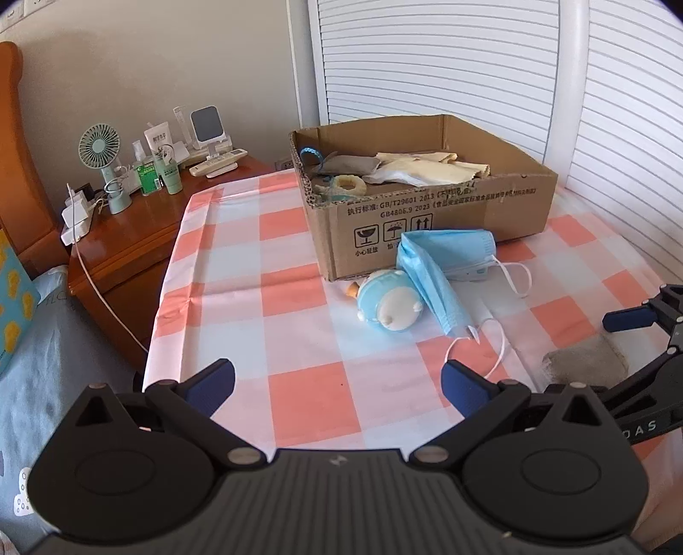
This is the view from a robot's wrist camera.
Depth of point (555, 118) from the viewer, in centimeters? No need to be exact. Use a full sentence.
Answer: The z-distance from the camera to point (555, 118) is 37 centimeters.
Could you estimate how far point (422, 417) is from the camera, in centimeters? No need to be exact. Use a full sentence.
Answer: From where the picture was taken, point (422, 417) is about 19 centimeters away.
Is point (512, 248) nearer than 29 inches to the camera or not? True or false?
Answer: True.
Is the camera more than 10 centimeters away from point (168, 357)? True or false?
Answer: True.
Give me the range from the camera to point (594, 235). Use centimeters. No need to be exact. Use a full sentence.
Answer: Point (594, 235) sits 30 centimeters from the camera.
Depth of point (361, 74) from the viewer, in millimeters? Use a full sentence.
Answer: In this image, the depth of point (361, 74) is roughly 721 millimeters.
